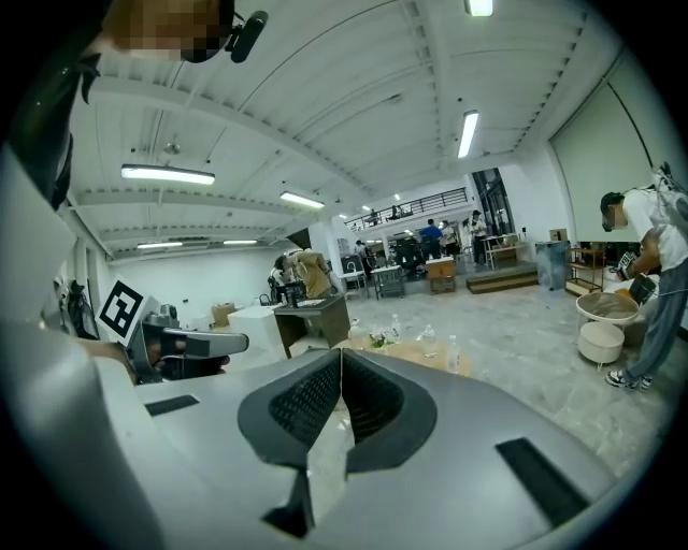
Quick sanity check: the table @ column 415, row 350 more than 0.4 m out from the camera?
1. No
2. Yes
2.
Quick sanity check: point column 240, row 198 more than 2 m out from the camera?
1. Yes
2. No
1.
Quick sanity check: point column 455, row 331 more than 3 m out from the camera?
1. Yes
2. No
2.
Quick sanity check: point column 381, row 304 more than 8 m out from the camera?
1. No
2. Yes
1.
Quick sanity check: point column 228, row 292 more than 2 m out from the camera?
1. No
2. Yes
2.
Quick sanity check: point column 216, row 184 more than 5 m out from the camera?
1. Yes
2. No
2.
